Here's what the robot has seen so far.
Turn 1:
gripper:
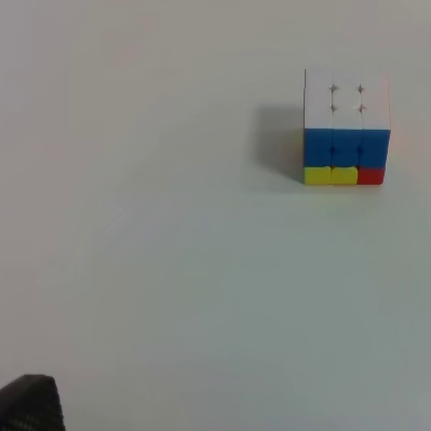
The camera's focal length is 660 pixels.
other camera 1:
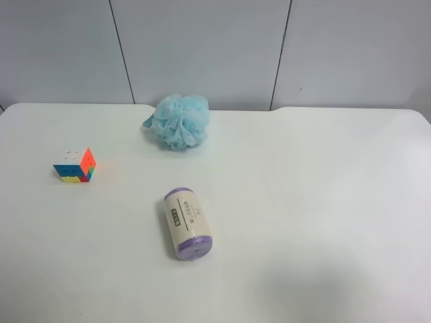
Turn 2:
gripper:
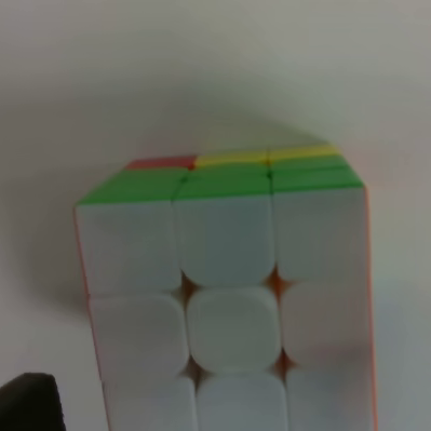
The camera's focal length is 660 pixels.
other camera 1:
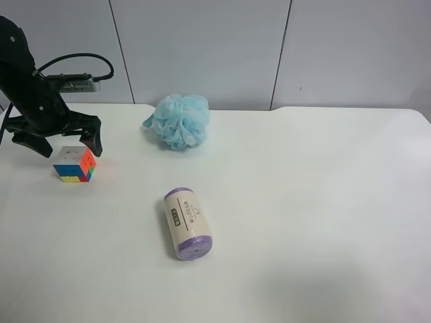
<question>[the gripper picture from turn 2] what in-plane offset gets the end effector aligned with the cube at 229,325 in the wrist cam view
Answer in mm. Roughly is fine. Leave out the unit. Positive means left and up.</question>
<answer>(+20, +10)</answer>
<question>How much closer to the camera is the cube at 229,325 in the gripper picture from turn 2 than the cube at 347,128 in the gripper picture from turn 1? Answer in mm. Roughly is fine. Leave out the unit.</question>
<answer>284</answer>
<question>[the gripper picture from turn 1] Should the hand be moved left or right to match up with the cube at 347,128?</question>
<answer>right</answer>
